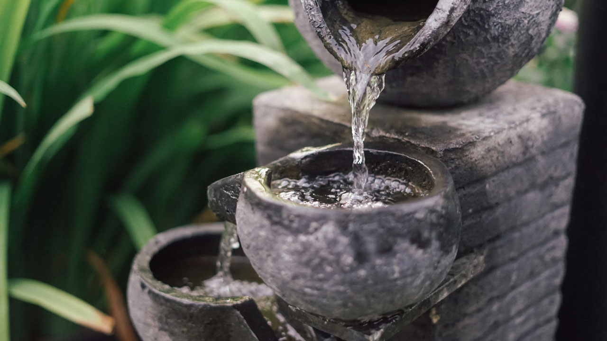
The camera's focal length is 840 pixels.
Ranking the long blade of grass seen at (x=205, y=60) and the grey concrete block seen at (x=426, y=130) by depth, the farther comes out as the long blade of grass.
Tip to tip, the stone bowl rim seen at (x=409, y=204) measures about 146 millimetres.
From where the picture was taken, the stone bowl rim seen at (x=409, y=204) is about 550 millimetres away.
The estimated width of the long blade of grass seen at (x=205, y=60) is 20 millimetres.
